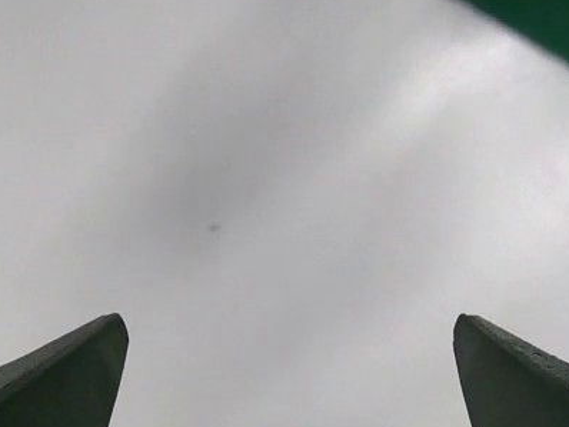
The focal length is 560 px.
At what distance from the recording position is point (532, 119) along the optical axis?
0.891ft

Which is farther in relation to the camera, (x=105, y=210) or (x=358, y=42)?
(x=105, y=210)

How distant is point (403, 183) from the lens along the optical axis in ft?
0.949

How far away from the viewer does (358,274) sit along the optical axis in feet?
1.001

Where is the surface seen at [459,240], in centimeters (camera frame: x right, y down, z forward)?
(9.2, 1.4, 29.2)

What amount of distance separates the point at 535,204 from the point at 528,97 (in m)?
0.054

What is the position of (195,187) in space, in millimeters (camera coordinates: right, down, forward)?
(-50, -14, 308)

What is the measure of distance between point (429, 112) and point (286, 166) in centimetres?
7.8

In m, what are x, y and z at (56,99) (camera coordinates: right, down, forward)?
(-0.125, -0.062, 0.307)

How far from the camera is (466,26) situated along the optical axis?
26.7cm

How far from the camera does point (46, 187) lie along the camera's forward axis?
322mm

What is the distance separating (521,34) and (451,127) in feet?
0.169

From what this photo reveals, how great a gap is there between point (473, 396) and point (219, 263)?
20.5 cm

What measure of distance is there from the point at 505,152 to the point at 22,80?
0.848 feet

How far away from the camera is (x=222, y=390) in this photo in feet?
1.107

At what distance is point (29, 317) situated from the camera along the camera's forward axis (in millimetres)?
347

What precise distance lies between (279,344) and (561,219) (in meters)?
0.169

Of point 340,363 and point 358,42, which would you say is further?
point 340,363

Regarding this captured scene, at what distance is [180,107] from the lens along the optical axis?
298mm

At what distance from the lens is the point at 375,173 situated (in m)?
0.290
